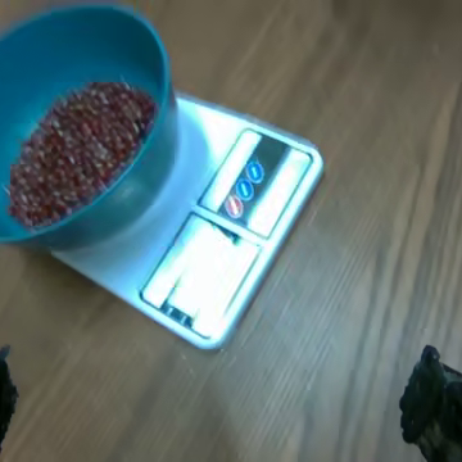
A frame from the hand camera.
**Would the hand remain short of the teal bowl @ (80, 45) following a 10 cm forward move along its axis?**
yes

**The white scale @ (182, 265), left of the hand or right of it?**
left

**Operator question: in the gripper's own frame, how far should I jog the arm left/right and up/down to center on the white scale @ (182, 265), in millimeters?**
left by 22 mm, down by 66 mm

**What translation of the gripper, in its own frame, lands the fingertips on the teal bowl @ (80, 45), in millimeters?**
left by 96 mm, up by 62 mm, forward by 248 mm

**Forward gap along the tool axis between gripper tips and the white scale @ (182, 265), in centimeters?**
approximately 16.4 cm

